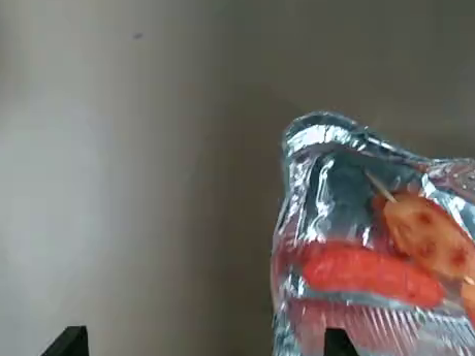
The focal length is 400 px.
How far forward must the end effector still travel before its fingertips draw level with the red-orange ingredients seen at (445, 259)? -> I'd say 86 mm.
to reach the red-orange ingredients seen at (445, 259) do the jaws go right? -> yes
